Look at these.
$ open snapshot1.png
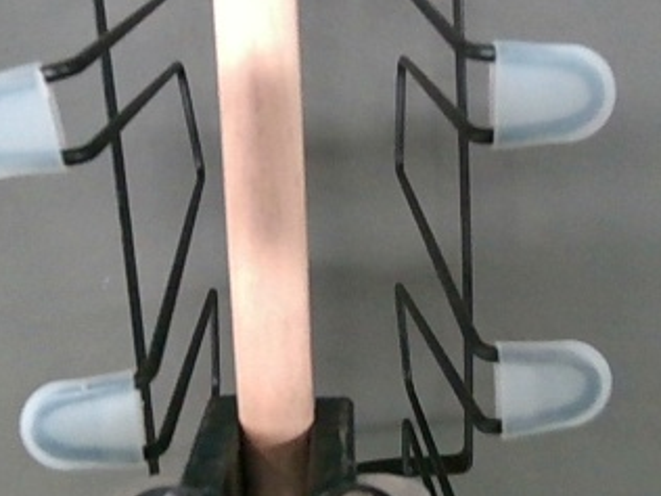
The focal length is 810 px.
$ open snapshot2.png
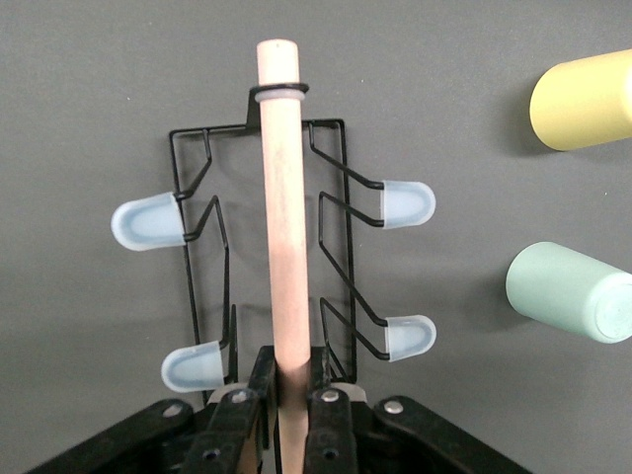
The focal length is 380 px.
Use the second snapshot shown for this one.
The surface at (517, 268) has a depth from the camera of 347 millimeters.
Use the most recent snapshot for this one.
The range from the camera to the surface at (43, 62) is 268 millimeters.
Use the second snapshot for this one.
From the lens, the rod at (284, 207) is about 130 millimeters away.
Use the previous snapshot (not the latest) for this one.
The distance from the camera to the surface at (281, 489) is 149 millimeters.
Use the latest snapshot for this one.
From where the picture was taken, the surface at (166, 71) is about 284 millimeters away.
